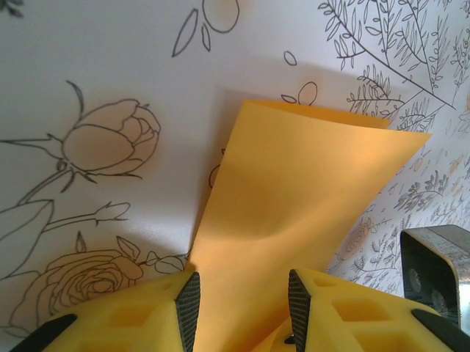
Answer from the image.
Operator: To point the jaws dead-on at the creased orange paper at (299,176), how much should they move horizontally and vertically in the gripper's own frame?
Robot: right 1.9 centimeters and up 2.9 centimeters
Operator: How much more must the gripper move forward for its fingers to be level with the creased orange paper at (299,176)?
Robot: 1.9 centimeters
